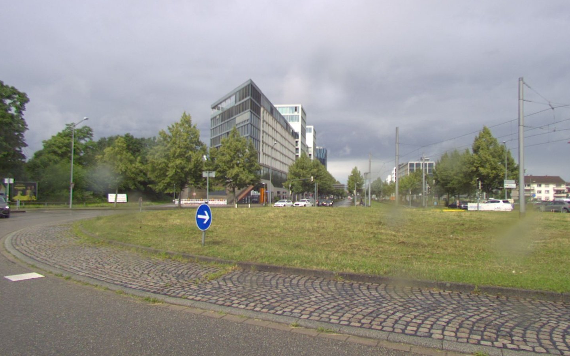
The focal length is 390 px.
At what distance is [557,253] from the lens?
8152 mm

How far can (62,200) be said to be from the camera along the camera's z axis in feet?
192

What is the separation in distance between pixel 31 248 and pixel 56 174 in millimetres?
59464

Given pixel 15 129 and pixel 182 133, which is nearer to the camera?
pixel 182 133

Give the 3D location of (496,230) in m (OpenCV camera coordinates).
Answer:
(7.01, 1.70, 12.87)

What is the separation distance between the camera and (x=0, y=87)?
52.4 meters

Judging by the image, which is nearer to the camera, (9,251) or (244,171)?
(9,251)

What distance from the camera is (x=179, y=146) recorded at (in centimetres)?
5584

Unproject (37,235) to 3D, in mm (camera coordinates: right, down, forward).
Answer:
(-8090, 1812, 13124)

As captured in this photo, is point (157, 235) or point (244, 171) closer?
point (157, 235)

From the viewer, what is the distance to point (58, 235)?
12.7 metres

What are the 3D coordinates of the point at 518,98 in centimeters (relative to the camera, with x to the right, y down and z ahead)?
(1457, -478, 2415)

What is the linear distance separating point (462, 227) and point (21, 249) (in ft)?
42.9

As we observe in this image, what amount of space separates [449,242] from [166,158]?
163 feet

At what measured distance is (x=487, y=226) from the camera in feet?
45.4

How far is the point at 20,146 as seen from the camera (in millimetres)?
65559

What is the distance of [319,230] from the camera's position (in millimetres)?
12164

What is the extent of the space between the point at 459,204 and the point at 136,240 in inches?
2083

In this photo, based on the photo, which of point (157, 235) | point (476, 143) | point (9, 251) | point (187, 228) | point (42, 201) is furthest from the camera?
point (476, 143)

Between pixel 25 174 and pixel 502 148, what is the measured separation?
249 feet

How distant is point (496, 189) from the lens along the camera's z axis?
70.0m

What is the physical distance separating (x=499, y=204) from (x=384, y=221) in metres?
42.4

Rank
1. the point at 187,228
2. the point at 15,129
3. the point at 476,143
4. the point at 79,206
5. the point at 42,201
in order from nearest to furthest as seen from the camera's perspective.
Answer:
the point at 187,228
the point at 79,206
the point at 42,201
the point at 15,129
the point at 476,143
